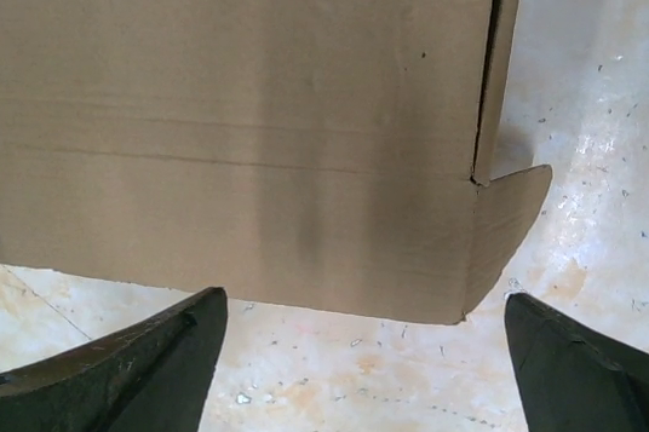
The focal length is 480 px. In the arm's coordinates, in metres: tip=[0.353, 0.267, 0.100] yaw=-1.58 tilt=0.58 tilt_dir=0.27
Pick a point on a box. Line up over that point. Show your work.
Box: at (223, 161)
Where the gripper would land: (368, 290)
Error right in the picture ≈ -0.049 m
Error up in the picture ≈ 0.042 m
Picture right, in the arm's axes = (cos(yaw), sin(yaw)) = (cos(-1.58), sin(-1.58)) = (-0.009, -1.000)
Picture up, in the arm's axes = (-sin(yaw), cos(yaw)) = (1.000, -0.009)
Move = error right × picture right + error up × picture up = -0.049 × (-0.009, -1.000) + 0.042 × (1.000, -0.009) = (0.042, 0.049) m
Target = tip + move = (0.353, 0.267) + (0.042, 0.049) = (0.395, 0.316) m
Distance to move = √(0.042² + 0.049²) = 0.065 m
Lined up already (within 0.02 m)? 0.065 ≥ 0.02, so no
